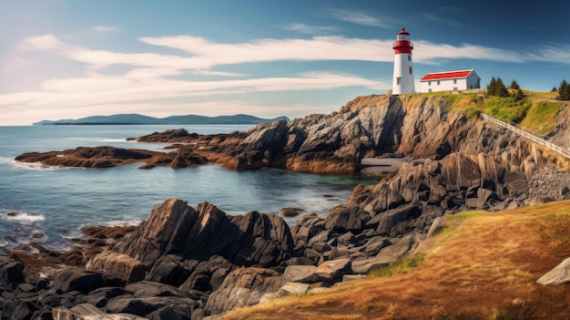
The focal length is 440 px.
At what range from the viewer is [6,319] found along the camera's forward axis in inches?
755

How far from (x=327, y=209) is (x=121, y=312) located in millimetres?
31812

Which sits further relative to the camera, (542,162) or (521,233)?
(542,162)

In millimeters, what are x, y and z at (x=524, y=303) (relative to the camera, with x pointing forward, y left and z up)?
(13805, -7423, -4439)

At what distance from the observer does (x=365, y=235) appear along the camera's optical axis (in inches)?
1315

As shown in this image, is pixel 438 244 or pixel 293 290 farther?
pixel 438 244

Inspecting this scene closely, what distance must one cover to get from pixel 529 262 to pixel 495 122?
60.3 metres

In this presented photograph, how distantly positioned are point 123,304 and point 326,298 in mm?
8525

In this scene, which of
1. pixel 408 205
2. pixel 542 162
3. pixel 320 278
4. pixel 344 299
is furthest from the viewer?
pixel 542 162

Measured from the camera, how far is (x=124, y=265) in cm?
2462

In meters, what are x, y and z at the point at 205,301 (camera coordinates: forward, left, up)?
(22.39, 4.01, -7.11)

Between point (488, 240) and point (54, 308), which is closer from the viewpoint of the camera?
point (54, 308)

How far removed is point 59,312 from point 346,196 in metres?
41.8

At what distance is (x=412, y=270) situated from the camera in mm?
19016

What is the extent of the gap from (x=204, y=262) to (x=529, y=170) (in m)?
33.9

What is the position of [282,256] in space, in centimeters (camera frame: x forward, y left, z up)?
(2825, 14, -613)

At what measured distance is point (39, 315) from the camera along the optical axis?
1755 centimetres

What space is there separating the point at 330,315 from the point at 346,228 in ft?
68.6

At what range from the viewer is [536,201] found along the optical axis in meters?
34.3

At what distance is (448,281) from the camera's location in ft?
55.9

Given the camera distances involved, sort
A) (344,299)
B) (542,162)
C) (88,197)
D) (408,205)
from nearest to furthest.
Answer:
(344,299)
(408,205)
(542,162)
(88,197)

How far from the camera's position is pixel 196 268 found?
1055 inches

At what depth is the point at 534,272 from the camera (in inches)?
665
